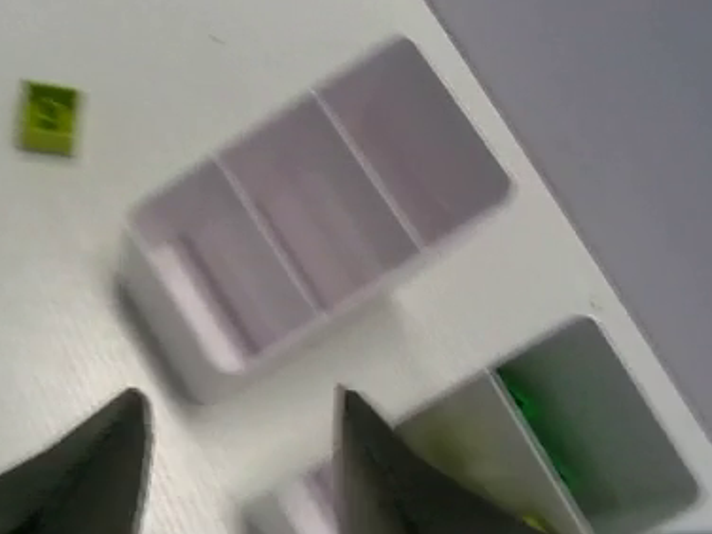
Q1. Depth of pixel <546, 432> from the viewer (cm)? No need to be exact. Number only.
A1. 38

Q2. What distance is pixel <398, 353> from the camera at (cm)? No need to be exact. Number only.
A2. 45

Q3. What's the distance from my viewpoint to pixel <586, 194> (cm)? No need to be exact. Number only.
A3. 53

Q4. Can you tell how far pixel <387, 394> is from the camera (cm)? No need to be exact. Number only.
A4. 43

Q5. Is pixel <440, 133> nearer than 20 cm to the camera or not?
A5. No.

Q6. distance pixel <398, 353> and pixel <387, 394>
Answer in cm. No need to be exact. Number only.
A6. 3

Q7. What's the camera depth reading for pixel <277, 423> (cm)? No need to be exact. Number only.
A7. 40

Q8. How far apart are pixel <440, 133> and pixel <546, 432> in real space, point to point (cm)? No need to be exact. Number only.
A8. 16

